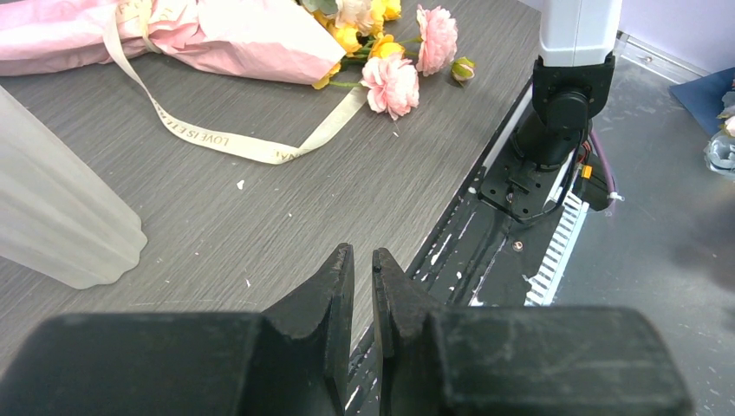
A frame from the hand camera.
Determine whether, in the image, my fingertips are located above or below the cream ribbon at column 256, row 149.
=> In the image, the fingertips are below the cream ribbon at column 256, row 149.
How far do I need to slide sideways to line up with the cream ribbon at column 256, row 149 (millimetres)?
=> That's 116 millimetres left.
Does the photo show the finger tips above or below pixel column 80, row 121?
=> The finger tips appear below pixel column 80, row 121 in the photo.
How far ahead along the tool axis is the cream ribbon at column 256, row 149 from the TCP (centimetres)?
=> Estimated 22.5 centimetres.
